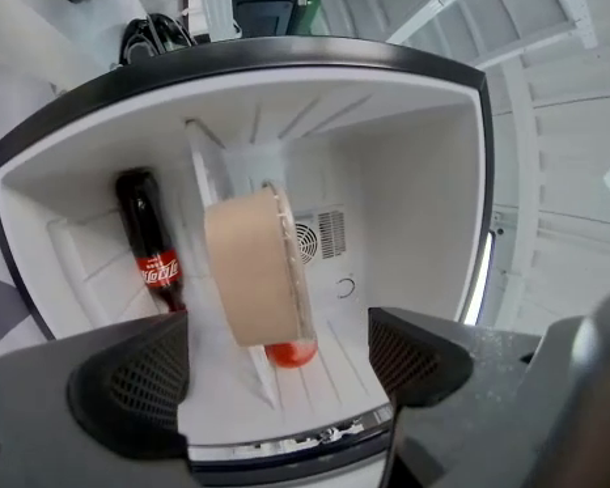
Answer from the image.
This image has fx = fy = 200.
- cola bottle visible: Yes.
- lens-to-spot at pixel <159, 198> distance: 9.1 inches.
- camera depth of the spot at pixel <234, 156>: 10.2 inches.
